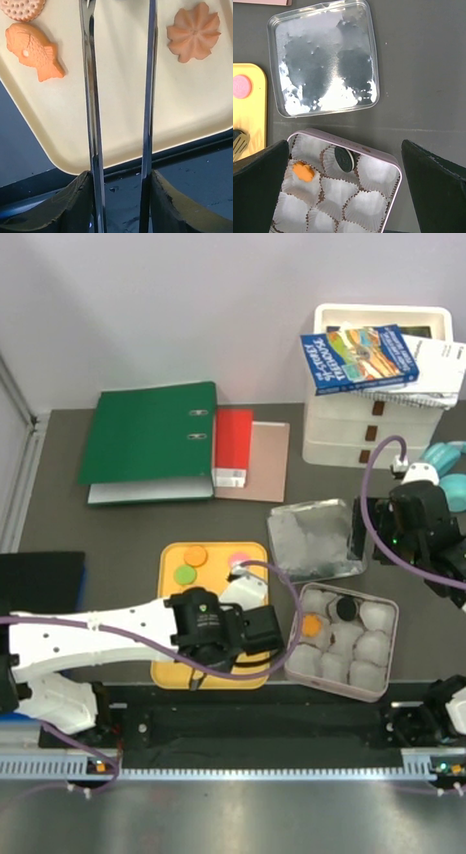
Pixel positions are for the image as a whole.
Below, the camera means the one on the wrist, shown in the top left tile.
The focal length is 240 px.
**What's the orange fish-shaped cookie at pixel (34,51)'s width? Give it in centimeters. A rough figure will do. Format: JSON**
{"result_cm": 3}

